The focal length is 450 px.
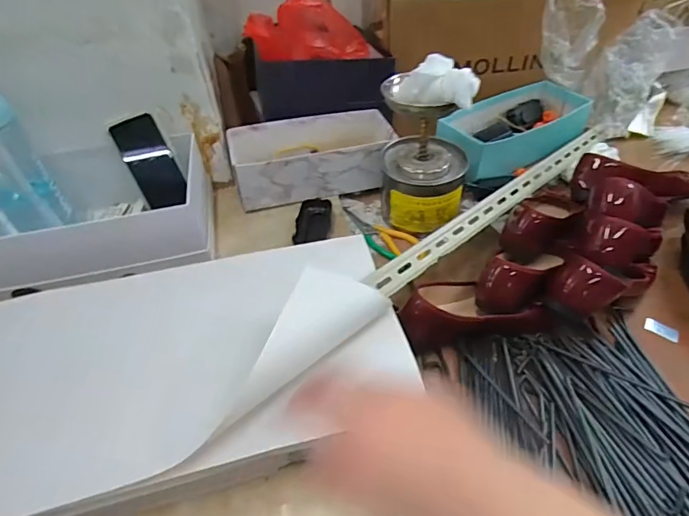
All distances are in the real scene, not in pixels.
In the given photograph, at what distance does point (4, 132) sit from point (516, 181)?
73.9 cm

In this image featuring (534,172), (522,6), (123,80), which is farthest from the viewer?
(522,6)

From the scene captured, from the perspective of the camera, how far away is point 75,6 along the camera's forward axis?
568mm

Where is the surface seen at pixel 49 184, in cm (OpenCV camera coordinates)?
(-42.6, -10.7, 67.8)

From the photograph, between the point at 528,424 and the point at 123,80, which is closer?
the point at 528,424

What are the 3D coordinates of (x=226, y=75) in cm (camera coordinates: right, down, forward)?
(-22.7, -35.5, 87.9)

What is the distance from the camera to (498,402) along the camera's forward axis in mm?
522

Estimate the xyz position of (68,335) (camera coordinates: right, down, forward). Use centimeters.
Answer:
(-34.1, 9.5, 58.6)

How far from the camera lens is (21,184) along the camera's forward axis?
691 millimetres

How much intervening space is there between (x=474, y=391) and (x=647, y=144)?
71.1 centimetres

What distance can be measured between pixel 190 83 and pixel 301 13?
0.689 feet

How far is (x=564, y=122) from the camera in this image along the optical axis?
82.8 centimetres

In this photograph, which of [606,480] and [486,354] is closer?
[606,480]

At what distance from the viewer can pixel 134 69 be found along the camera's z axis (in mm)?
647

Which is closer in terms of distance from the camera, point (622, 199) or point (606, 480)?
point (606, 480)

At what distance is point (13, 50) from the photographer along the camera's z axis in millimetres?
569

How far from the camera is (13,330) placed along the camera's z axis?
0.555 meters

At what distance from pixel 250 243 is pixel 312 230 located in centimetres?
10.9

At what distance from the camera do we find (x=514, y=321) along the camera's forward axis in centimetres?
56.7

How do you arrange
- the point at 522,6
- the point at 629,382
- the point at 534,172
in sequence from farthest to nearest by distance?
the point at 522,6
the point at 534,172
the point at 629,382

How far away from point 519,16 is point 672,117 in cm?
39.5

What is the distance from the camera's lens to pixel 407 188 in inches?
27.63

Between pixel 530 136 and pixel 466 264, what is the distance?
0.296 m
